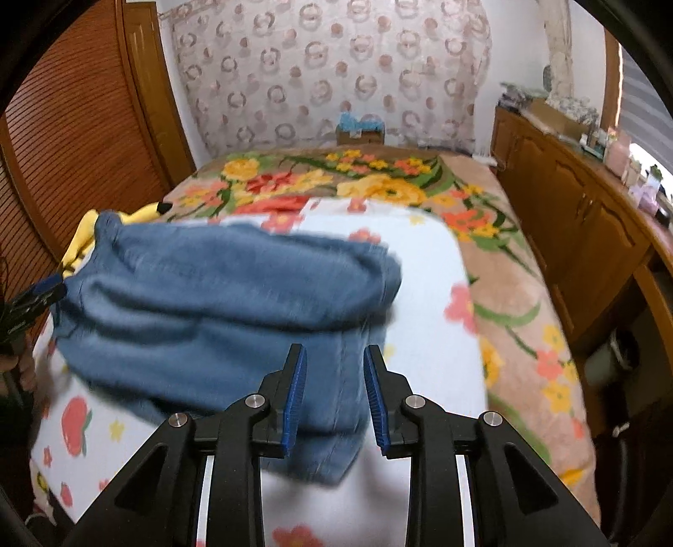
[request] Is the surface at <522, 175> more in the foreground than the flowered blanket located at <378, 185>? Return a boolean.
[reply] False
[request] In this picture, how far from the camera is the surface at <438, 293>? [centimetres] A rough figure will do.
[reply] 21 cm.
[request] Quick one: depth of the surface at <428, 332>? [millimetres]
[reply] 186 mm.
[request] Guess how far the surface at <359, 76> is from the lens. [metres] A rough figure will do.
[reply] 1.31 m.
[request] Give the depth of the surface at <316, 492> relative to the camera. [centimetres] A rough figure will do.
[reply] 12 cm.
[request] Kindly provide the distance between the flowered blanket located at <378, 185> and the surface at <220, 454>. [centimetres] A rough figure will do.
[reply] 96 cm.
